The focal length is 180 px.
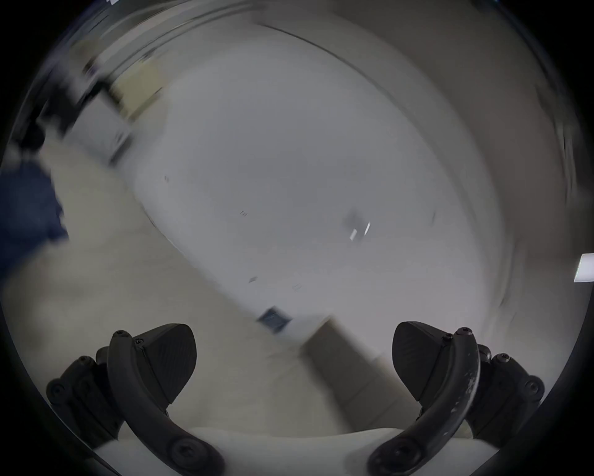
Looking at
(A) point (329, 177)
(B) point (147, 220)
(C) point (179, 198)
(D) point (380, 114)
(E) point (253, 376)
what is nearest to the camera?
(E) point (253, 376)

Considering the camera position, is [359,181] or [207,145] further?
[359,181]

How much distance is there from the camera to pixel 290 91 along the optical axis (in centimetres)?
124.7

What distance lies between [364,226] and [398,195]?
0.546 m

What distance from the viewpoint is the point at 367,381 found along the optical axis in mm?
532

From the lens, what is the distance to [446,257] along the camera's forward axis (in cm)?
168.3

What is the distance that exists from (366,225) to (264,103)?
4.436 ft

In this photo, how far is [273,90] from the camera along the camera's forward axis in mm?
1210

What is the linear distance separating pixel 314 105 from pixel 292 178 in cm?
79.3

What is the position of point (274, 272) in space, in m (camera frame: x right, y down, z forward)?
(-0.154, 0.228, 1.171)

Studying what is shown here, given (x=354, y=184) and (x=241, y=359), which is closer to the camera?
(x=241, y=359)

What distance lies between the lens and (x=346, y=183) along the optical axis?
1334 millimetres

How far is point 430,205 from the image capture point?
1.621 meters

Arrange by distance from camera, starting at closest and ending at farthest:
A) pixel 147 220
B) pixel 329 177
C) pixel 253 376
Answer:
pixel 253 376 < pixel 147 220 < pixel 329 177

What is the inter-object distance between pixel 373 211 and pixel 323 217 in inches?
18.78

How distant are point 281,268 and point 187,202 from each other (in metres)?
0.805

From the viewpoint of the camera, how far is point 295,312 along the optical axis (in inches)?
46.89

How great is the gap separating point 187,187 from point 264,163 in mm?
575

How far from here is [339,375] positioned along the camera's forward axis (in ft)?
2.134

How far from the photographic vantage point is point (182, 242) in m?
1.016

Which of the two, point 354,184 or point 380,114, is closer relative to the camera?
point 354,184

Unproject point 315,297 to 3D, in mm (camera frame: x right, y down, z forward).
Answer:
(133, 429, 1234)

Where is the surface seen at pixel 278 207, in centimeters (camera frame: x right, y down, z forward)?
(-13.1, -21.6, 119.6)
